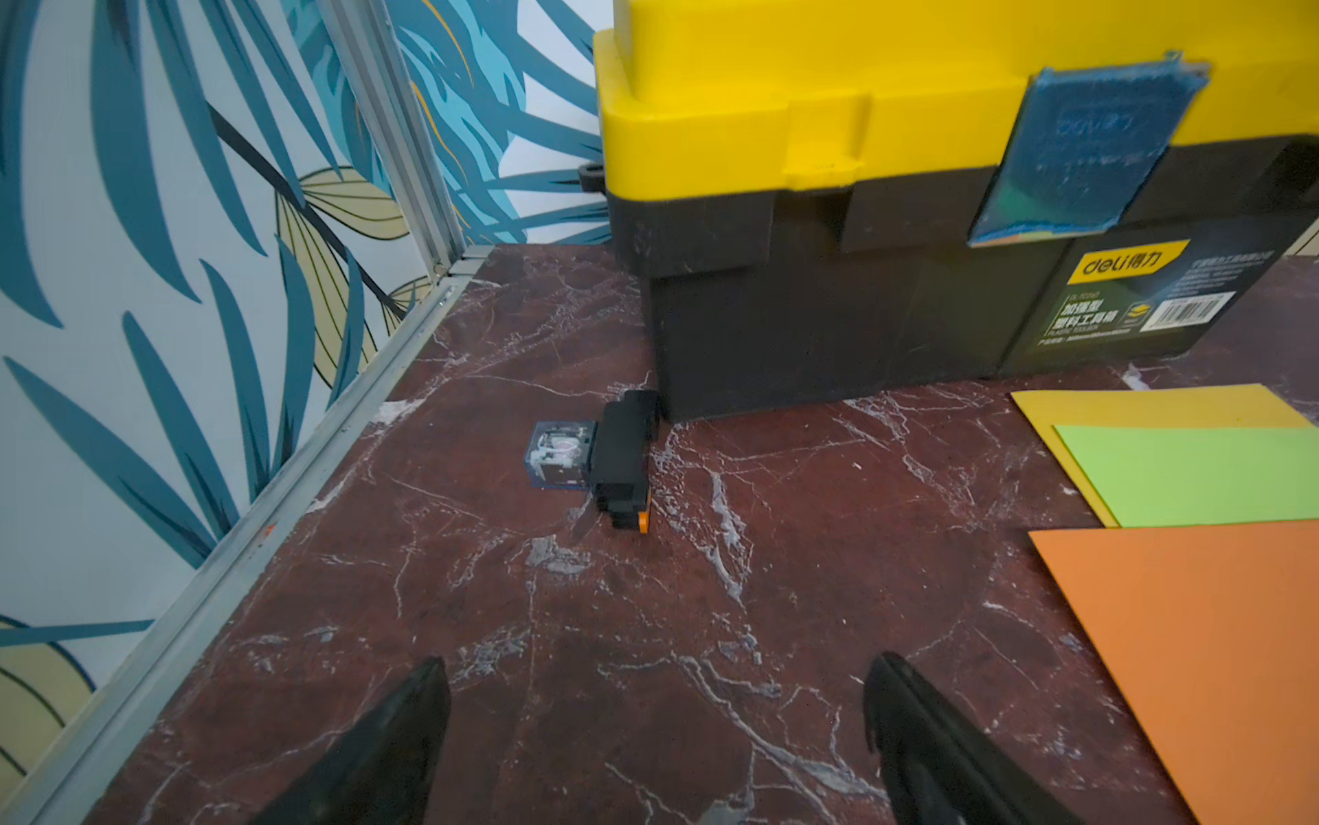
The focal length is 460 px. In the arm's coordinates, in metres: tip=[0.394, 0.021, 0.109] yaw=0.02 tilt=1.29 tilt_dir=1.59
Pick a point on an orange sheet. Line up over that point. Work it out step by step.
Orange sheet: pixel (1192, 603)
Going straight down, the gripper lands at: (661, 782)
Gap right in the picture ≈ 0.220 m
Gap up in the picture ≈ 0.053 m
Picture right, in the arm's axes = (cos(yaw), sin(yaw)) = (cos(0.02), sin(0.02)) = (1.000, 0.020)
Picture up, in the arm's axes = (-sin(yaw), cos(yaw)) = (-0.020, 1.000)
Move = gap right · picture right + gap up · picture up = 0.220 · (1.000, 0.020) + 0.053 · (-0.020, 1.000) = (0.219, 0.057) m
Target = tip + move = (0.394, 0.021) + (0.219, 0.057) = (0.613, 0.078) m
Distance to move = √(0.219² + 0.057²) = 0.226 m
Already lined up (within 0.02 m)? 0.226 ≥ 0.02, so no
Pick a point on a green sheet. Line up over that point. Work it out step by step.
Green sheet: pixel (1165, 476)
Going straight down, the gripper lands at: (661, 782)
Gap right in the picture ≈ 0.253 m
Gap up in the picture ≈ 0.111 m
Picture right, in the arm's axes = (cos(yaw), sin(yaw)) = (cos(0.02), sin(0.02)) = (1.000, 0.020)
Picture up, in the arm's axes = (-sin(yaw), cos(yaw)) = (-0.020, 1.000)
Move = gap right · picture right + gap up · picture up = 0.253 · (1.000, 0.020) + 0.111 · (-0.020, 1.000) = (0.251, 0.116) m
Target = tip + move = (0.394, 0.021) + (0.251, 0.116) = (0.645, 0.137) m
Distance to move = √(0.251² + 0.116²) = 0.277 m
Already lined up (within 0.02 m)? 0.277 ≥ 0.02, so no
